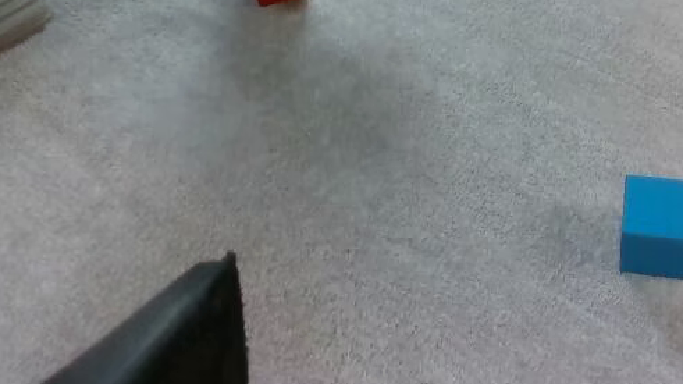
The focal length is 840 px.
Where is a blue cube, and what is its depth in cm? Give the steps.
Pixel: (661, 206)
Edges: (657, 275), (663, 178)
Span in pixels = sqrt((663 - 657)^2 + (275 - 178)^2) = 97 px
True span ≈ 5.4 cm
Depth = focal length * true span / span in pixels = 840 * 5.4 / 97 = 46.8 cm
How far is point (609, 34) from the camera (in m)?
0.629
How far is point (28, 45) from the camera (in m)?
0.675
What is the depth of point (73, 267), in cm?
51.7
